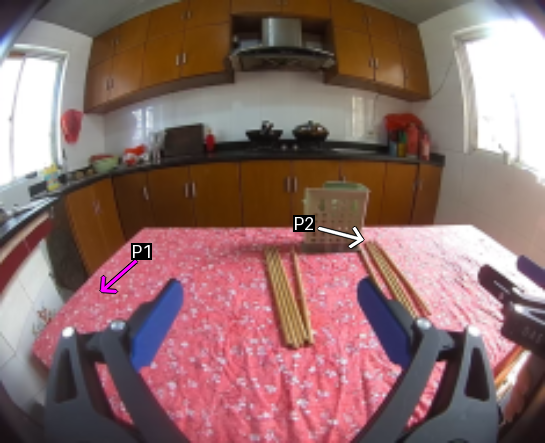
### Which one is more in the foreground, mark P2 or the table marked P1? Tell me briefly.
The table marked P1 sits closer.

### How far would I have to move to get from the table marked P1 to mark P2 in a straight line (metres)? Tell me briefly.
Straight line: 0.620 m.

